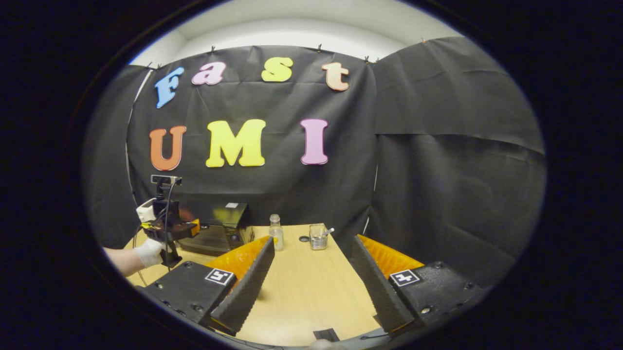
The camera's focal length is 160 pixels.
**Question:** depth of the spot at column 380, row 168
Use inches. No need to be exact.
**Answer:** 38 inches from the camera.

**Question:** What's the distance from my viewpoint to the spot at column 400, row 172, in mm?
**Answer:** Depth: 791 millimetres.

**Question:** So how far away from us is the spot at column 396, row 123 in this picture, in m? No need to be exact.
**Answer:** Somewhere near 0.78 metres.

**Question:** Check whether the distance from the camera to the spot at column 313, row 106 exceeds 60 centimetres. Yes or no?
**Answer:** Yes

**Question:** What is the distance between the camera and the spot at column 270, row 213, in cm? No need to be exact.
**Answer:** The spot at column 270, row 213 sits about 91 centimetres away.

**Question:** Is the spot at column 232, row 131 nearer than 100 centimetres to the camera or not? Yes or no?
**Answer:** Yes

